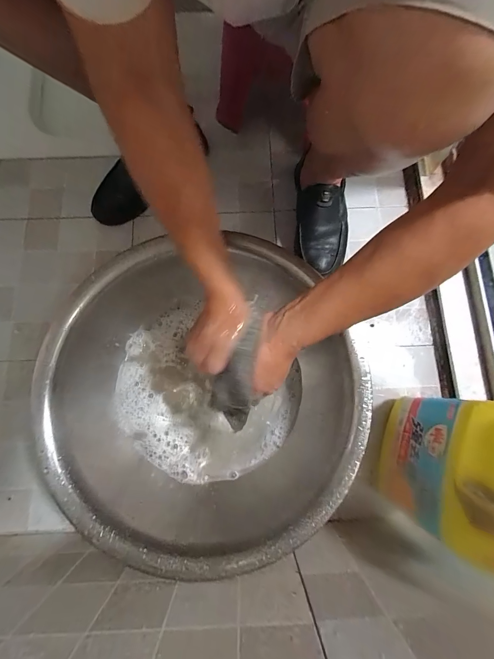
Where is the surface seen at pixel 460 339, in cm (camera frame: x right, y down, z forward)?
(39.9, 1.8, 53.4)

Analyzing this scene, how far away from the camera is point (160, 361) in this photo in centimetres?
53.4

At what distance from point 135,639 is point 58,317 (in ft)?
1.68

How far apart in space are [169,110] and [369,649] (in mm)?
544

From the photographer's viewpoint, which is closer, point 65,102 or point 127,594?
point 127,594

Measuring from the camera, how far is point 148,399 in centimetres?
51.7

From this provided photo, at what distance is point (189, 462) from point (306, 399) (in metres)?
0.23

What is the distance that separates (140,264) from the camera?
458mm

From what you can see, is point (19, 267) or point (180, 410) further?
point (19, 267)

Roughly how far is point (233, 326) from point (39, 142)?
72.9 centimetres

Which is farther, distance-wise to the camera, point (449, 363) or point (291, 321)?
point (449, 363)

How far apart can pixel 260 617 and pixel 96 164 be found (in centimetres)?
84.3

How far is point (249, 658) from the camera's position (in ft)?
0.82

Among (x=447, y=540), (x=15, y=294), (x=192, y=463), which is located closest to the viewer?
(x=447, y=540)

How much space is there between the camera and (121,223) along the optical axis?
0.60 metres

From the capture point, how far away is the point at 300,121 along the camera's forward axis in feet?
1.95

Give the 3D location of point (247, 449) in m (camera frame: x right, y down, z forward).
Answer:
(0.001, 0.213, 0.509)

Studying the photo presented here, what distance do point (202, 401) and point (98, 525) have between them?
223mm

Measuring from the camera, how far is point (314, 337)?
33.7cm

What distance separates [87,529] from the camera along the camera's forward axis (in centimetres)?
35.9

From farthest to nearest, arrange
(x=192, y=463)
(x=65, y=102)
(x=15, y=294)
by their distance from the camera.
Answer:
(x=65, y=102)
(x=15, y=294)
(x=192, y=463)

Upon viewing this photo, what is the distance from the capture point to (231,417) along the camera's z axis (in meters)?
0.41

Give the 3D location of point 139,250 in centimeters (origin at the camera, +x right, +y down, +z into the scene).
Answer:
(-16.5, -12.2, 43.8)
